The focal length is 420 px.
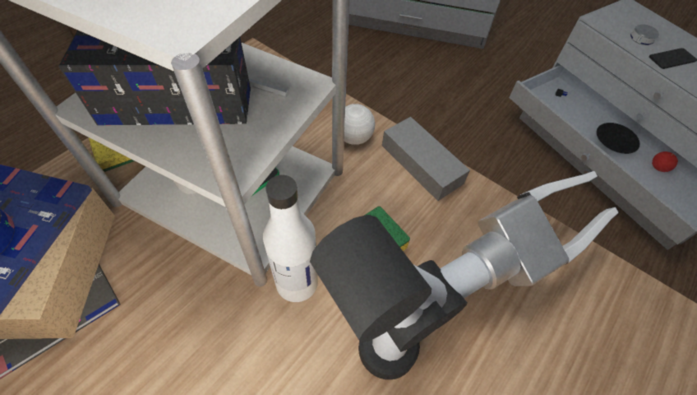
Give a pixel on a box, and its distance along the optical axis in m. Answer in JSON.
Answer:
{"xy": [150, 85], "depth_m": 0.445}

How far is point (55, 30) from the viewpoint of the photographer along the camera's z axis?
89.63 inches

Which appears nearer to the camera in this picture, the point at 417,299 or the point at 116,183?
the point at 417,299

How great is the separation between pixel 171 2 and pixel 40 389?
48.6 centimetres

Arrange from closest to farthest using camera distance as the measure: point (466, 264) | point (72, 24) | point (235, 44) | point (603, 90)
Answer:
point (72, 24) < point (235, 44) < point (466, 264) < point (603, 90)

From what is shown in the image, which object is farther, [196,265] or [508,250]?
[196,265]

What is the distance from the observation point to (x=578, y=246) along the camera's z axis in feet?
1.779

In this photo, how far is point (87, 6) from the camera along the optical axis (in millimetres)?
318

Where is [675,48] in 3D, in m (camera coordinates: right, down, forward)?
(1.200, -0.548, 1.535)

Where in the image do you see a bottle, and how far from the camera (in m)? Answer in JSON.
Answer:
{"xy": [289, 241], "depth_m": 0.452}

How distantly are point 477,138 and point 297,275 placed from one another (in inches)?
63.60

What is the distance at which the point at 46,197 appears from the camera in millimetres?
548

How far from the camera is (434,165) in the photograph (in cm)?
67.6

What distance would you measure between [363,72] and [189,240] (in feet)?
5.680

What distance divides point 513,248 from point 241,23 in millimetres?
383

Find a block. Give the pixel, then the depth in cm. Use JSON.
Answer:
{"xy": [425, 158], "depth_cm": 68.4}

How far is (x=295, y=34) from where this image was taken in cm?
233.1

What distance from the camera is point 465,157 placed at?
6.135 ft

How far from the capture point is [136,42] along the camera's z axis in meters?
0.298

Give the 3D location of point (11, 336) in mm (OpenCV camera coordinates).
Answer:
(-420, 174, 522)

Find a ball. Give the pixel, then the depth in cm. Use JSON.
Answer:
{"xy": [358, 124], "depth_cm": 69.3}
